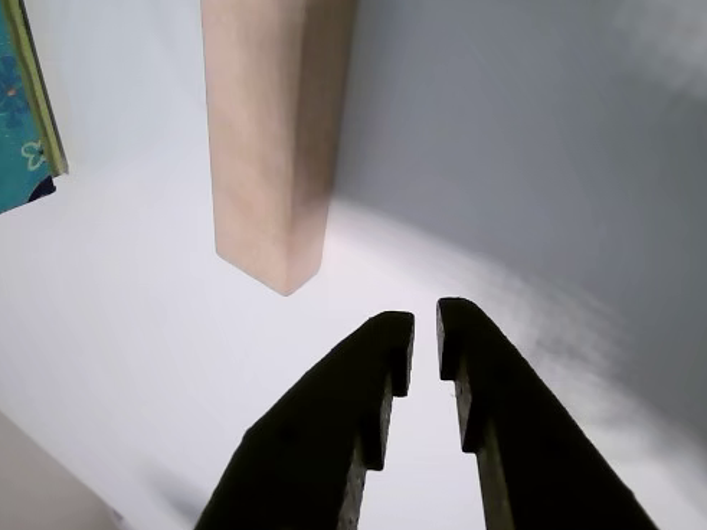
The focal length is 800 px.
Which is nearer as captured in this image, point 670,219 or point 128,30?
point 670,219

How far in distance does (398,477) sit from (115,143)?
0.408ft

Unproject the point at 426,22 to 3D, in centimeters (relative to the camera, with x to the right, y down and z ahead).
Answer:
(1.3, -4.5, 14.1)

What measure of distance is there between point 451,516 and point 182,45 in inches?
5.49

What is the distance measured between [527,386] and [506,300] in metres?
0.06

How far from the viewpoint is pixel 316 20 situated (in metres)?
0.14

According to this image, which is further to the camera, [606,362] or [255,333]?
[255,333]

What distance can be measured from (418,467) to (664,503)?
0.221 ft

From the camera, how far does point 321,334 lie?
0.654 ft

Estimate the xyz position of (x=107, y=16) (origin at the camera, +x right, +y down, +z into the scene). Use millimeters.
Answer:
(-70, -69, 199)

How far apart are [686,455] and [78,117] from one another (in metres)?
0.19

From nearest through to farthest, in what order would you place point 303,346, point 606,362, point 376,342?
point 376,342 → point 606,362 → point 303,346

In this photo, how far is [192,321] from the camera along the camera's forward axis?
9.30 inches

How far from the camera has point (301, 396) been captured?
9.4 cm

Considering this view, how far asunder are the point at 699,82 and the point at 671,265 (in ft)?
0.11

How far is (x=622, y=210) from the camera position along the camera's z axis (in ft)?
0.44

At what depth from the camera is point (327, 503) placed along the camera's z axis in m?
0.08

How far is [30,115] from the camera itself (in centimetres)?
23.5

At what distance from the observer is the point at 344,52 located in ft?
0.50

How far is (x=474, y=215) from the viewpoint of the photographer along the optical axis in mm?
155

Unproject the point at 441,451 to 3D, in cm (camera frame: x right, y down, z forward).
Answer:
(2.1, 4.6, 19.0)

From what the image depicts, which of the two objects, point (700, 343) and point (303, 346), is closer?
point (700, 343)

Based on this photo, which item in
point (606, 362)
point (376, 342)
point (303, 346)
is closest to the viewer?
point (376, 342)
